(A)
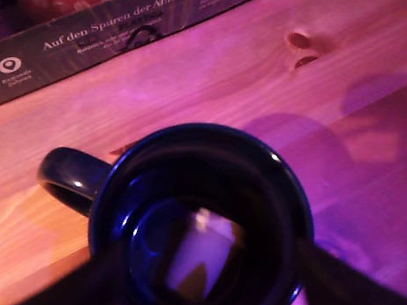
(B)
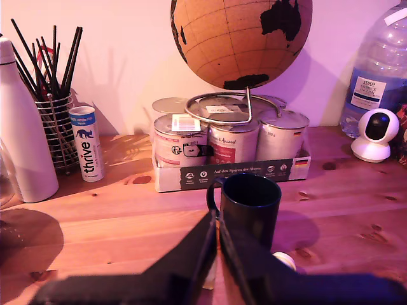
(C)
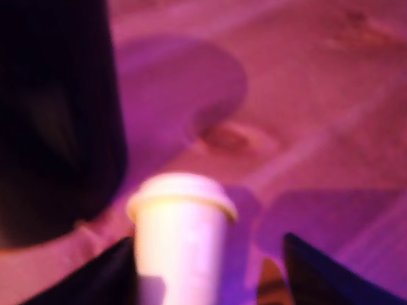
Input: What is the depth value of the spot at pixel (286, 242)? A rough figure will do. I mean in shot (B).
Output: 0.44 m.
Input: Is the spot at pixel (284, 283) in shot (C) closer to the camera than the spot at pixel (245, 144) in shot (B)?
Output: Yes.
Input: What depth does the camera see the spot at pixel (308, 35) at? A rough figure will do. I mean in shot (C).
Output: 0.24 m.
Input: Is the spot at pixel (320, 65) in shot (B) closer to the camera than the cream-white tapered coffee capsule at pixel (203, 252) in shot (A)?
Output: No.
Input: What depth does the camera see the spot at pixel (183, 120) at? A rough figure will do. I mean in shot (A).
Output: 0.26 m.
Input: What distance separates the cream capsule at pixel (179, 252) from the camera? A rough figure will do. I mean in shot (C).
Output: 0.11 m.
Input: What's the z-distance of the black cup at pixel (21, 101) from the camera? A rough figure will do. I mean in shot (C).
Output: 0.09 m.
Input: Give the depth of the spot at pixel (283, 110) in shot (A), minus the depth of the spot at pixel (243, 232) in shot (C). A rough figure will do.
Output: 0.12 m.
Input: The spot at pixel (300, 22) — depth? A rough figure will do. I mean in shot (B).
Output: 0.45 m.
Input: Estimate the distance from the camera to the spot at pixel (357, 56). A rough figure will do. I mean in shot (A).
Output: 0.29 m.
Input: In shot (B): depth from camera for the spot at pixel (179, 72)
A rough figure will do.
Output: 0.70 m.
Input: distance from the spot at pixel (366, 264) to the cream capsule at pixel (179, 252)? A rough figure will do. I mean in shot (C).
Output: 0.07 m.
